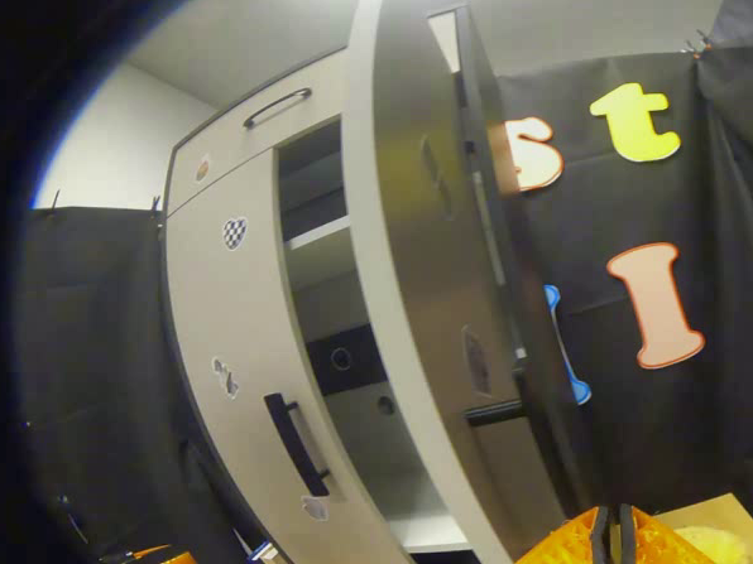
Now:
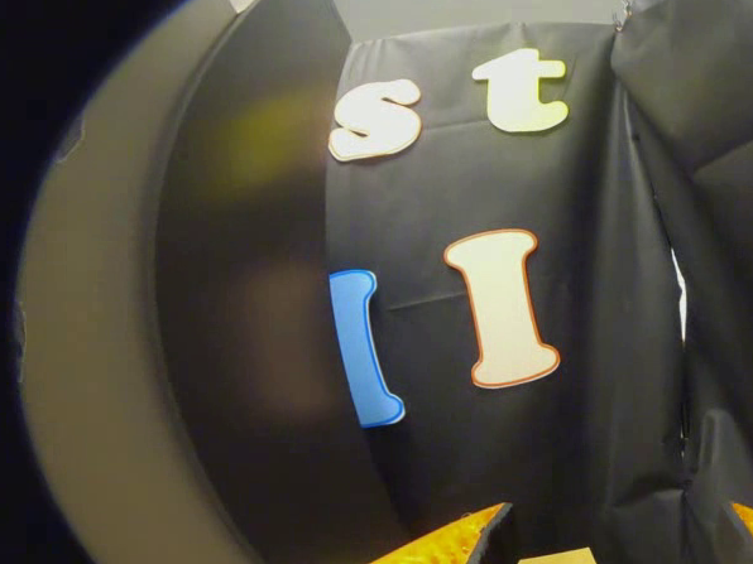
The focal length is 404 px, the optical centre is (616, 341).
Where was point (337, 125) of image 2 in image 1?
hidden
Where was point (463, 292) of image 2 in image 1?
[626, 295]
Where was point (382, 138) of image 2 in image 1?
[532, 172]
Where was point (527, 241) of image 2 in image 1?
[670, 252]
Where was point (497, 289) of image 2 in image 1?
[652, 291]
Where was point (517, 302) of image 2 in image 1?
[668, 300]
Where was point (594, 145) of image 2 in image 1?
[704, 166]
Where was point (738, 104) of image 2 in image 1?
out of view
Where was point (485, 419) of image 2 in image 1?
[649, 393]
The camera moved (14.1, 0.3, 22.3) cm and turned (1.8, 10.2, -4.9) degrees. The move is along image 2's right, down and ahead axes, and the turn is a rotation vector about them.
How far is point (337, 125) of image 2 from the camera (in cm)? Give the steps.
Same point in image 1: hidden, so can't triangulate
Depth by eye ≈ 54.2 cm
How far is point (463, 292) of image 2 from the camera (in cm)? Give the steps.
Same point in image 1: (626, 295)
Lens distortion: too large to triangulate
Depth by eye ≈ 67.8 cm
